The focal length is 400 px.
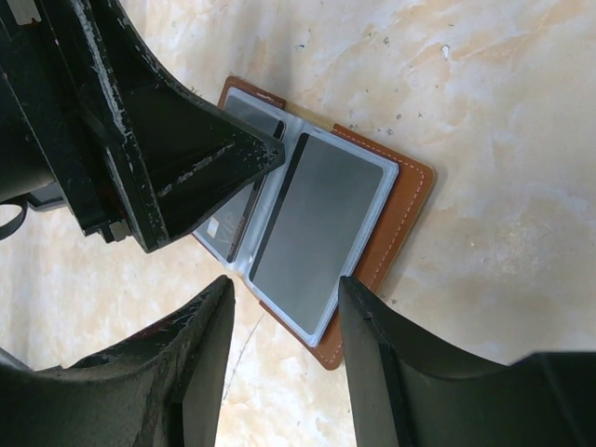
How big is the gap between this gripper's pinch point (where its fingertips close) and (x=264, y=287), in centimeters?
7.0

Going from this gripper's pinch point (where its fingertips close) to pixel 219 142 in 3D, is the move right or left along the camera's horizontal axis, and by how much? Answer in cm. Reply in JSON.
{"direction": "left", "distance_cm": 3.1}

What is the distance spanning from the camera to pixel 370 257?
0.576 feet

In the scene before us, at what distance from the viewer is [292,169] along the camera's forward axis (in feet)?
0.669

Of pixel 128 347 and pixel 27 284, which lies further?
pixel 27 284

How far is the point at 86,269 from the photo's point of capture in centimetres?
39.4

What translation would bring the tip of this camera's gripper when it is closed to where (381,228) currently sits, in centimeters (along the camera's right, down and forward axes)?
(3.9, -1.9, 2.4)

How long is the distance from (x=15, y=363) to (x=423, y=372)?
0.635 m

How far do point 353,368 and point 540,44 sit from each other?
132 mm

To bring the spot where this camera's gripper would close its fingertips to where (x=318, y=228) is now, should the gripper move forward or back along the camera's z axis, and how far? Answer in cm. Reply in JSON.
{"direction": "forward", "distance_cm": 4.3}

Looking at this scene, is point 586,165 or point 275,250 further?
point 275,250

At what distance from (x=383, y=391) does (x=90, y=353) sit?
381 mm

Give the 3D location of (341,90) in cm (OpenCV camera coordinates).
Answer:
(2.2, -6.6, 20.1)

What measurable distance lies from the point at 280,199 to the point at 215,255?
61mm

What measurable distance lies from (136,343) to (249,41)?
0.214 m

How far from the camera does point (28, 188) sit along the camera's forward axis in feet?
0.498

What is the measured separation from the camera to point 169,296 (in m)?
0.295

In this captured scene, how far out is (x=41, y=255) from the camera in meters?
0.481

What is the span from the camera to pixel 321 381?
0.202 meters

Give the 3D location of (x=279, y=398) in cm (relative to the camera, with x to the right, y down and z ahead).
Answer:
(-1.0, 9.6, 22.0)

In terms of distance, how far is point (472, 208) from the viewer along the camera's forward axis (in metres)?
0.158

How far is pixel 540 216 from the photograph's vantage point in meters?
0.142

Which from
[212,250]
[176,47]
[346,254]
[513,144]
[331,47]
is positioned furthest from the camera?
[176,47]

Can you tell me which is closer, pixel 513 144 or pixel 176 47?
pixel 513 144

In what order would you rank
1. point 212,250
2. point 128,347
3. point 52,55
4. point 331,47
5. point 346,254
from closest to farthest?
point 128,347 < point 52,55 < point 346,254 < point 331,47 < point 212,250

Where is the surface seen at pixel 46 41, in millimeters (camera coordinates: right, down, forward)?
(-79, -57, 125)
